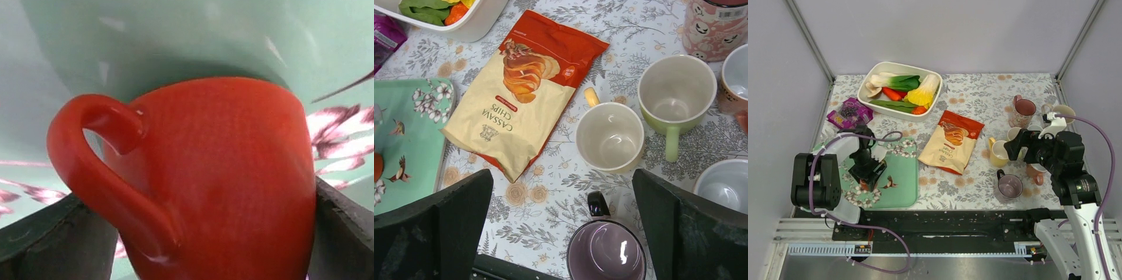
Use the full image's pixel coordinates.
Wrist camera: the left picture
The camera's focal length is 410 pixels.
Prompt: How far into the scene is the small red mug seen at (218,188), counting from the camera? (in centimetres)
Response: ~9.5 cm

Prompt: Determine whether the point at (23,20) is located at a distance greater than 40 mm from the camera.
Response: yes

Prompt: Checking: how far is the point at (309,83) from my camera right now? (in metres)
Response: ~0.124 m

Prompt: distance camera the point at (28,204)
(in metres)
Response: ~0.168 m

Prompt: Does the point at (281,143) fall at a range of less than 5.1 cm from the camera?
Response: no

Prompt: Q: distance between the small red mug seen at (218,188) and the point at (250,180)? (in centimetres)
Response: ~0.8 cm

